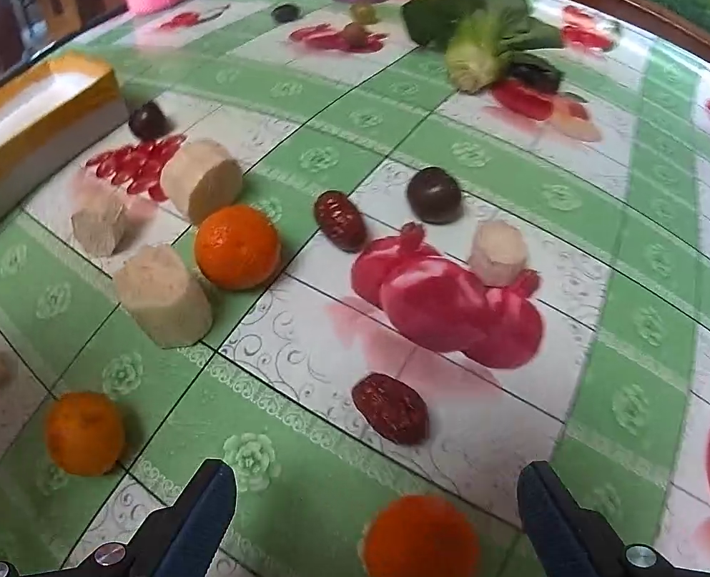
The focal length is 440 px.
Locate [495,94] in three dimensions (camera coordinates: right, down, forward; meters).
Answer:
(0.101, -0.147, 0.293)

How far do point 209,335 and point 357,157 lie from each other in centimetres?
12.8

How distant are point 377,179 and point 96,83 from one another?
200mm

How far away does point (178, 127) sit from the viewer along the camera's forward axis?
262 millimetres

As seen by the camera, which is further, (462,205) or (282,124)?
(282,124)

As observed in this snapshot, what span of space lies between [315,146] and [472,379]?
0.158 metres

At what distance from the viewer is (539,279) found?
19.3 centimetres

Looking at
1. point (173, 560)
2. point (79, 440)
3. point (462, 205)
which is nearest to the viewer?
point (173, 560)

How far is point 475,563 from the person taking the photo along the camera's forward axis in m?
0.106

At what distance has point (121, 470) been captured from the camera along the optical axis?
14.0cm

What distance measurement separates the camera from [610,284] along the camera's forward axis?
0.193 m

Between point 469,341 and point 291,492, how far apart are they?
0.091 m

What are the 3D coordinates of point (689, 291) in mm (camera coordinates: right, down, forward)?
(185, -5, 193)

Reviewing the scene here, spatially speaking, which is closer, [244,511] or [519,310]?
[244,511]

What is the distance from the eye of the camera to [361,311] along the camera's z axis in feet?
0.595

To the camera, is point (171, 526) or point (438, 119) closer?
point (171, 526)

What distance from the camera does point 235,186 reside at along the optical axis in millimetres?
206

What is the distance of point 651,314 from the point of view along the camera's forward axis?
0.183 meters

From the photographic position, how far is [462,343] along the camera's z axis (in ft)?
0.568

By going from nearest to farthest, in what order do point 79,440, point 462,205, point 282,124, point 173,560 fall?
1. point 173,560
2. point 79,440
3. point 462,205
4. point 282,124

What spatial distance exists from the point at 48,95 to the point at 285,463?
16.39 inches

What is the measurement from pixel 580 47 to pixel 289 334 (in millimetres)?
428

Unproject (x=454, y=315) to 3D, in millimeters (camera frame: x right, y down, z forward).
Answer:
(41, 11, 181)
